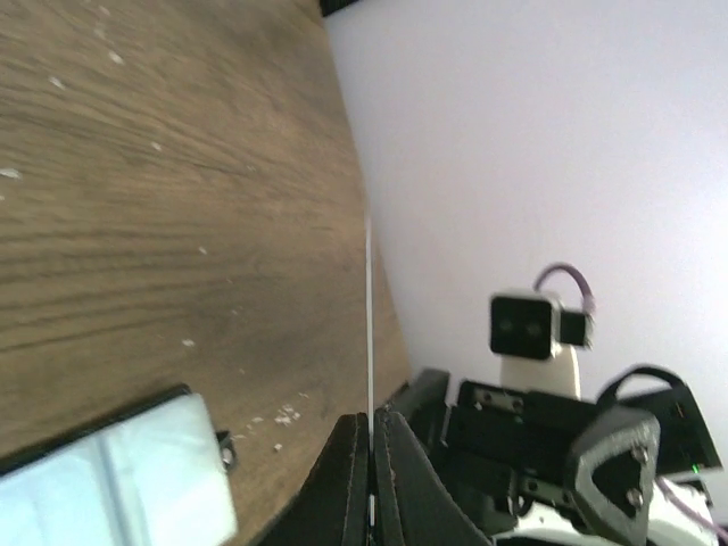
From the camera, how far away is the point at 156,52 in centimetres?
36.2

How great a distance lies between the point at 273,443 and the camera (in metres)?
0.385

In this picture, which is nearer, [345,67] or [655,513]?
[655,513]

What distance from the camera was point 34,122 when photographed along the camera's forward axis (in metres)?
0.254

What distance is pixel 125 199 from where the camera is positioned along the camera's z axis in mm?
301

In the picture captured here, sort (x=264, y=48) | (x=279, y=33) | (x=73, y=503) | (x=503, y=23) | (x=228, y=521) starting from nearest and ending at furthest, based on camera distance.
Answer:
(x=73, y=503), (x=228, y=521), (x=264, y=48), (x=279, y=33), (x=503, y=23)

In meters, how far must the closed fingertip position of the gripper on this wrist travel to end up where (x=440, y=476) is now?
0.213

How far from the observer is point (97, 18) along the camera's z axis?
31.4cm

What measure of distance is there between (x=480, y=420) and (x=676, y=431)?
124 millimetres

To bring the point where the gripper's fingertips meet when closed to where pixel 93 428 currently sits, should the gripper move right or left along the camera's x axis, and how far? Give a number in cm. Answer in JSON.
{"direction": "left", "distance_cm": 15.2}

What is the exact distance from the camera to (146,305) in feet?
0.969

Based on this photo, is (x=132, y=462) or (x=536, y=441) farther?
(x=536, y=441)

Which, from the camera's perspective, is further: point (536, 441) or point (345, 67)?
point (345, 67)

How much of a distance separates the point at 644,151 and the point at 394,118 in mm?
405

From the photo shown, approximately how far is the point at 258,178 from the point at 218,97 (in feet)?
0.278

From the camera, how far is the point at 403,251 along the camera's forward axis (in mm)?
803

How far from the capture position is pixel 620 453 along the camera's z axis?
0.739ft

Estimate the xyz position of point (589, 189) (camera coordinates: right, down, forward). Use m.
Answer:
(0.348, -0.138, 0.697)

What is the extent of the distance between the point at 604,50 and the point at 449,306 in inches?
18.47

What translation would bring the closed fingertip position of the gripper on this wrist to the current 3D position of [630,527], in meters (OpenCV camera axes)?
(0.125, 0.085, 0.116)

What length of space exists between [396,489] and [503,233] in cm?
72.7

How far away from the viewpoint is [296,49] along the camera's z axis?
63.6 centimetres

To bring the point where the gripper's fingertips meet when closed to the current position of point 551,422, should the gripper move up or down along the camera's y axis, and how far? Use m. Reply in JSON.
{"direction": "down", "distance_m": 0.052}

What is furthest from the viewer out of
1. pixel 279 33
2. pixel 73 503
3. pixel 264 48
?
pixel 279 33

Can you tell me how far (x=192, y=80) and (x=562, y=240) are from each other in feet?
1.903

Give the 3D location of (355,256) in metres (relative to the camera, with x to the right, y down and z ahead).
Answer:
(-0.019, -0.030, 0.657)

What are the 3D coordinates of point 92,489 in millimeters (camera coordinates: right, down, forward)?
(-141, 109, 225)
